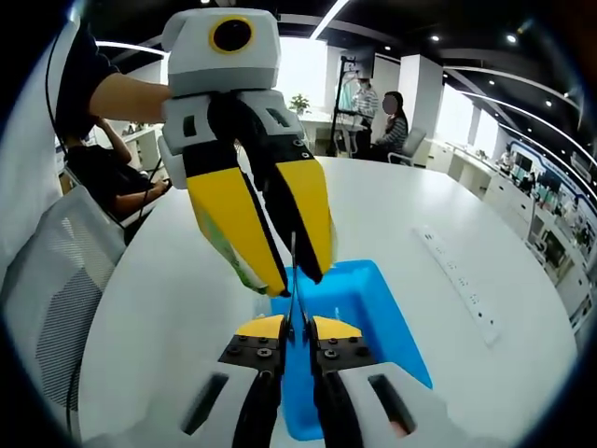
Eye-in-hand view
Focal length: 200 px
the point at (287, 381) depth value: 14.8 centimeters
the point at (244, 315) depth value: 20.6 centimeters
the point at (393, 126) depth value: 172.6 centimeters
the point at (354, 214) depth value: 39.6 centimeters
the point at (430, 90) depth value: 258.8 centimeters
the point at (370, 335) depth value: 18.9 centimeters
